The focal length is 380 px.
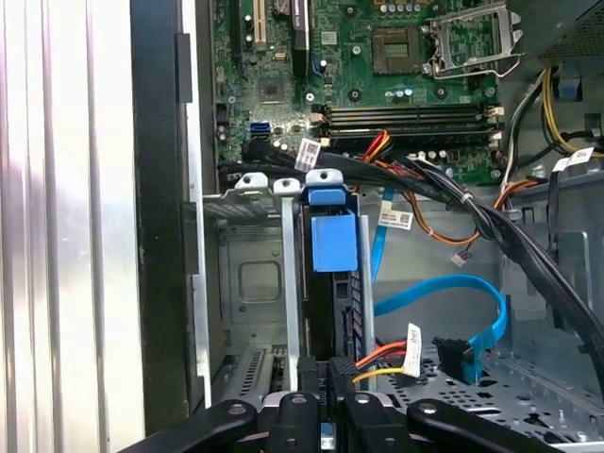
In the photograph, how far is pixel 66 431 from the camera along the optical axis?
327mm

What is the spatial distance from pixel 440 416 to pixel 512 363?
256 mm

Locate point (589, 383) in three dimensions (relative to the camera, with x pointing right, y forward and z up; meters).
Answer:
(0.186, 0.237, -0.098)

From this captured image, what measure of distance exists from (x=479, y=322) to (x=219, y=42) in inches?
13.24

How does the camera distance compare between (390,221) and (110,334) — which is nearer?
(390,221)

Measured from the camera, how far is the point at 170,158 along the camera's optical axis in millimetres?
159

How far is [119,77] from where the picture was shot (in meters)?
0.336

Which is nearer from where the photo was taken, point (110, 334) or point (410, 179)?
point (410, 179)

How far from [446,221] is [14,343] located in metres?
0.398

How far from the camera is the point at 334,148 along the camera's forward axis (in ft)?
1.024

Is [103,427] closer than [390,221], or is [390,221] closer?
[390,221]

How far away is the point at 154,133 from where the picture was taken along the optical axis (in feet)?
0.522

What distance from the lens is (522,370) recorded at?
0.940ft

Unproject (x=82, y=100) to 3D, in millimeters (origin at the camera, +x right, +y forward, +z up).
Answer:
(-195, 334, 117)

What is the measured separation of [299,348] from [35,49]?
1.175 ft

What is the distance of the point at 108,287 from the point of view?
0.331 m

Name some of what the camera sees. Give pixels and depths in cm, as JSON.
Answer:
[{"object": "disk", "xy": [327, 312], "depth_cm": 18.1}, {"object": "silver cage", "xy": [247, 283], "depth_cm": 32.9}]

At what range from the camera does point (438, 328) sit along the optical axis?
0.334 m
